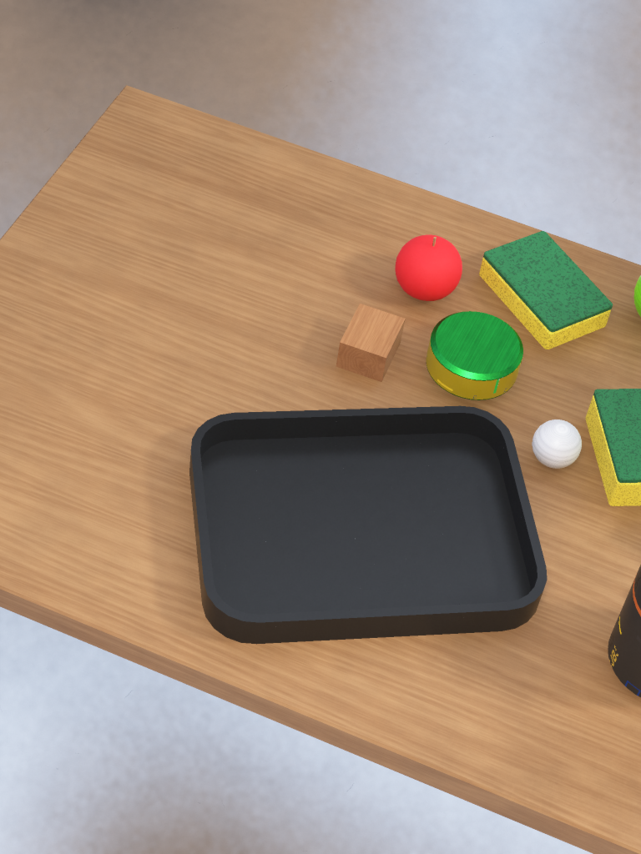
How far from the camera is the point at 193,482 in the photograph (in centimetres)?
138.3

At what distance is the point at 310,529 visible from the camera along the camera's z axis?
1.390m

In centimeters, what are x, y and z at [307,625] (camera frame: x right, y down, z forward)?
(-1.0, 15.5, 130.4)

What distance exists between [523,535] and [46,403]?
1.403 feet

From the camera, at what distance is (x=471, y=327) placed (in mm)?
1517

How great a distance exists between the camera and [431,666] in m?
1.319

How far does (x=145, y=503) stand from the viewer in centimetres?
139.4

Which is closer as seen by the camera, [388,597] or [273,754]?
[388,597]

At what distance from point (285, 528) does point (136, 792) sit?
2.435ft

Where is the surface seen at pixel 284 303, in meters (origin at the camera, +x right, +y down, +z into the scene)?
(-0.034, -0.116, 1.562)

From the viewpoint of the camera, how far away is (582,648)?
134.5 centimetres

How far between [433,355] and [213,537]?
27.4cm

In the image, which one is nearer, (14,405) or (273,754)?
(14,405)

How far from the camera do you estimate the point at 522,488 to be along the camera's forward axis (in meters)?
1.407

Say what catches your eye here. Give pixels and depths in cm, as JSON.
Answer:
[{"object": "ball", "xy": [557, 444], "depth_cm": 143.3}, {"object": "can", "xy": [474, 355], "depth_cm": 149.4}]

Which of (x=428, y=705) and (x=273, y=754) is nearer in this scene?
(x=428, y=705)

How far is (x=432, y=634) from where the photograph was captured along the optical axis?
1.338 meters

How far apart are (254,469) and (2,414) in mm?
224
